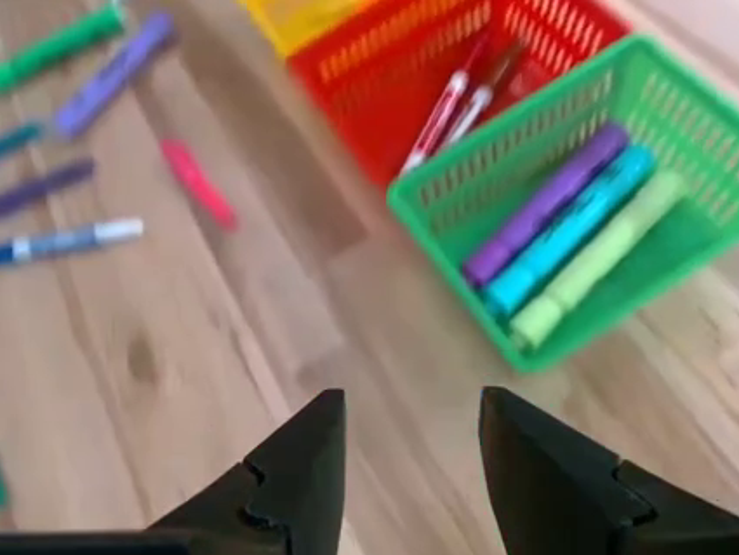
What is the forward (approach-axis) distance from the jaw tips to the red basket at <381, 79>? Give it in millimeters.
Approx. 288 mm.
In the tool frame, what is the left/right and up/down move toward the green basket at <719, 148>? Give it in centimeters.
Right 15.6 cm, up 3.6 cm.
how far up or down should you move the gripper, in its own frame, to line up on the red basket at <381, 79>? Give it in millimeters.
Up 69 mm.
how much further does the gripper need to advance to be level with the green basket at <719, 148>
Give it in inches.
Approx. 7.0 in.
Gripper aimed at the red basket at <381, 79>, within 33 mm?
No.
